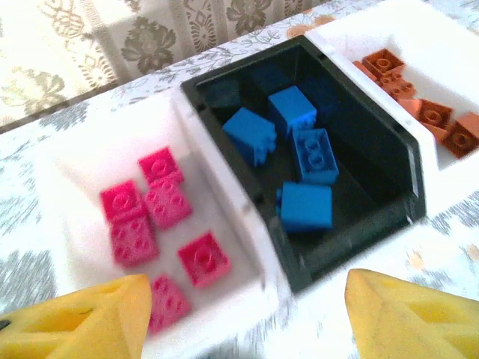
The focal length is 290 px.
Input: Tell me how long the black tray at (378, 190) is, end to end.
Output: around 18 centimeters
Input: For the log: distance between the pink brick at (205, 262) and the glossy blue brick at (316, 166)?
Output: 12 centimeters or so.
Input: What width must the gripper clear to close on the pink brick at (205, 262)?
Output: Probably around 3 centimeters.
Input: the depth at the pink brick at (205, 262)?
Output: It's roughly 22 centimeters from the lens.
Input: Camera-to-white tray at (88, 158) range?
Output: Roughly 24 centimeters from the viewpoint.
